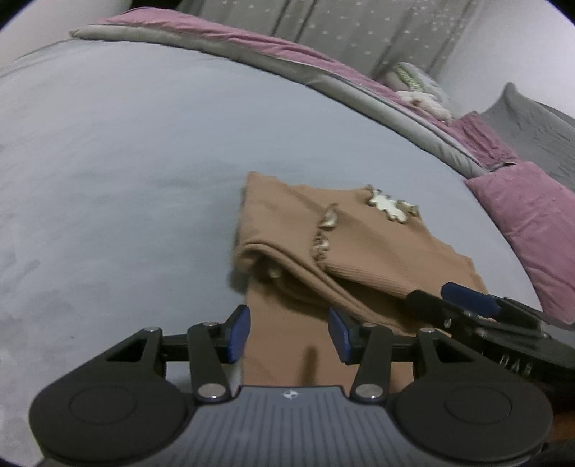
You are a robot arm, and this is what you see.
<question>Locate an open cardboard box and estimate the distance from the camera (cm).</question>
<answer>This photo doesn't show any open cardboard box.</answer>
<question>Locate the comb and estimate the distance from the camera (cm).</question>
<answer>There isn't a comb in this view.</answer>
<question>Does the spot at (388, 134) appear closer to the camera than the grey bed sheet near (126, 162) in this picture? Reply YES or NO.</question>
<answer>NO</answer>
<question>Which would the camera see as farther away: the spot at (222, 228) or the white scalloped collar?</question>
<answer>The farther one is the white scalloped collar.</answer>
